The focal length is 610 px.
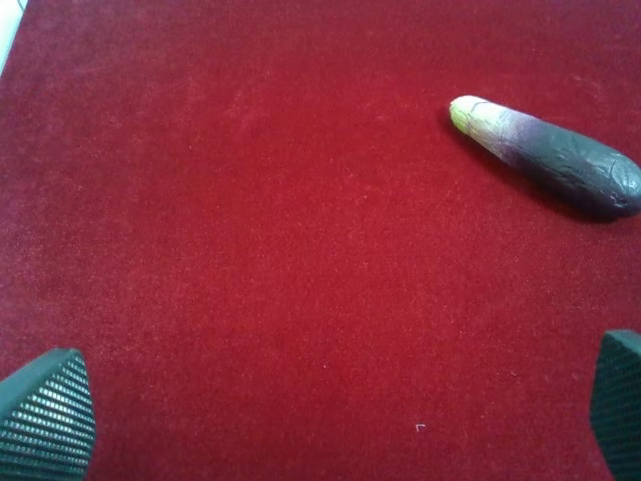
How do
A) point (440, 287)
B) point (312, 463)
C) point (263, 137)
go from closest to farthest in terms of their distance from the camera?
point (312, 463) → point (440, 287) → point (263, 137)

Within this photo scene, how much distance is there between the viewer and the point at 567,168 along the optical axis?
0.412 metres

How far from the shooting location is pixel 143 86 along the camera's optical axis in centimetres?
51.6

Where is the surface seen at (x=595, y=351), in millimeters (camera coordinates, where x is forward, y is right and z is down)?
(379, 167, 67)

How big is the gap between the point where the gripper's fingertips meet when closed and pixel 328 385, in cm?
25.7

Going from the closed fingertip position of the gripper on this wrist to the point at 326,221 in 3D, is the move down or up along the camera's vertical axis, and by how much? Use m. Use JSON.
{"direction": "up", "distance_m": 0.042}

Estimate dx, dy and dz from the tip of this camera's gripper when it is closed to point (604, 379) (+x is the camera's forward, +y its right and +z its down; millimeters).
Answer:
(-4, 49, -2)

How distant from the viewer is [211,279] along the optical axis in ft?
1.355

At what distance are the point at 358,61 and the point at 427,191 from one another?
15.1cm

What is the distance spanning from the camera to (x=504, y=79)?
51.3 centimetres

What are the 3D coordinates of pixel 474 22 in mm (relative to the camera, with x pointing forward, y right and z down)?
(555, 136, -198)

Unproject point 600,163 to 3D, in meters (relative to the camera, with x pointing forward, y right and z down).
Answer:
(0.405, 0.182, -0.051)

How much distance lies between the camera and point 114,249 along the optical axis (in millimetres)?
428

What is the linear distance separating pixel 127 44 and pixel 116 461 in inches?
14.28

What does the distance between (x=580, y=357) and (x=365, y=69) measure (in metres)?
0.290

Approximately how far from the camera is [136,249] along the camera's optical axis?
0.427 metres

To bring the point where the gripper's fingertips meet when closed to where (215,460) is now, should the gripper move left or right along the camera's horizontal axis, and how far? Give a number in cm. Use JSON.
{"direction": "left", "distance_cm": 6.5}

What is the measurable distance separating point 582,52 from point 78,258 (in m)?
0.441

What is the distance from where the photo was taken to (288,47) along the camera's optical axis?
0.541 meters

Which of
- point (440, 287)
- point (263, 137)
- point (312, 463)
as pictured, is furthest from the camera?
point (263, 137)

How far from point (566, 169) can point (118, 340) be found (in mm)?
314

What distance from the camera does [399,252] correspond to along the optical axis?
422 mm

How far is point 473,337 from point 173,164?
0.835 ft

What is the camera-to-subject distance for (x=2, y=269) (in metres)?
0.421

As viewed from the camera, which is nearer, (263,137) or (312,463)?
(312,463)

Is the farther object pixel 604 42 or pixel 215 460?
pixel 604 42

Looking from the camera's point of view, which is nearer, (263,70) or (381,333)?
(381,333)
